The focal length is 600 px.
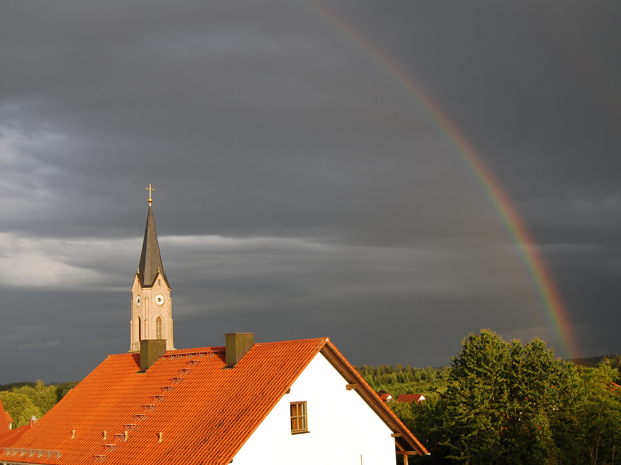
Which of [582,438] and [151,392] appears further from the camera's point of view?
[582,438]

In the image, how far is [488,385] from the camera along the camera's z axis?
152ft

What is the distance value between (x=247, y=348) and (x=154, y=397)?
4715mm

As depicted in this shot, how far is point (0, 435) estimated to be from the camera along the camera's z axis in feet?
190

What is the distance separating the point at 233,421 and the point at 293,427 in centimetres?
303

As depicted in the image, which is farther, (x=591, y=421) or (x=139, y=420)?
(x=591, y=421)

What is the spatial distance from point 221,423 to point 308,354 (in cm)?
452

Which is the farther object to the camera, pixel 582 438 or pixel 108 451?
pixel 582 438

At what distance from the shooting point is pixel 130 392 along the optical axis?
2959 centimetres

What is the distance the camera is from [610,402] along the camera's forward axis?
38989mm

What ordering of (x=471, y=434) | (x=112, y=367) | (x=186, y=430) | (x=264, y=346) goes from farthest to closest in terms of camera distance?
(x=471, y=434)
(x=112, y=367)
(x=264, y=346)
(x=186, y=430)

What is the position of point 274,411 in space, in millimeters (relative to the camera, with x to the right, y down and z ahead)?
(-1367, 6912, 22903)

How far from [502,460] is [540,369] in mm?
7334

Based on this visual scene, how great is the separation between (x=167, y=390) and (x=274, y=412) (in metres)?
6.84

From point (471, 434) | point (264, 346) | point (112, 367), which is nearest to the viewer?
point (264, 346)

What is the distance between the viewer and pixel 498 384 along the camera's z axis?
1811 inches

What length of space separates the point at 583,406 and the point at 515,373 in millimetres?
5759

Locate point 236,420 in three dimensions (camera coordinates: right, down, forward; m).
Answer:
(-2.77, 7.01, 22.23)

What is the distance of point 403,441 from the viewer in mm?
29344

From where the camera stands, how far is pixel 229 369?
26439 mm

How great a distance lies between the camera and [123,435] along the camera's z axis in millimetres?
25038

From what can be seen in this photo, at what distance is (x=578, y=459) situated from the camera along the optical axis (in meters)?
38.5

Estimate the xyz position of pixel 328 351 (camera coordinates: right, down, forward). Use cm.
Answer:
(80, 522, 2595)
